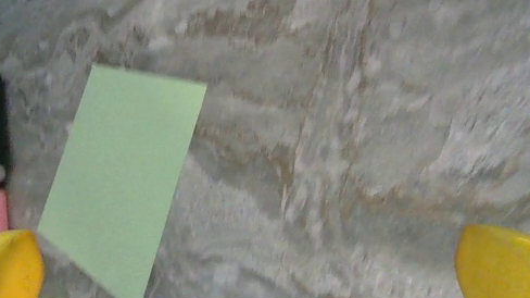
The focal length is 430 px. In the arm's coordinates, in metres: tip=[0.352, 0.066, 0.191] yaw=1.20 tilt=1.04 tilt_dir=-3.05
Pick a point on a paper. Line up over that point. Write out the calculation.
Paper: at (118, 171)
Where the gripper would land: (454, 265)
Error right in the image ≈ -0.285 m
Error up in the image ≈ 0.095 m
Image right, in the arm's axes = (cos(yaw), sin(yaw)) = (cos(1.20), sin(1.20)) = (0.362, 0.932)
Image up, in the arm's axes = (-sin(yaw), cos(yaw)) = (-0.932, 0.362)
Move = error right × image right + error up × image up = -0.285 × (0.362, 0.932) + 0.095 × (-0.932, 0.362) = (-0.192, -0.231) m
Target = tip + move = (0.352, 0.066) + (-0.192, -0.231) = (0.160, -0.165) m
Distance to move = √((-0.192)² + (-0.231)²) = 0.300 m
Lined up already (within 0.02 m)? 0.300 ≥ 0.02, so no
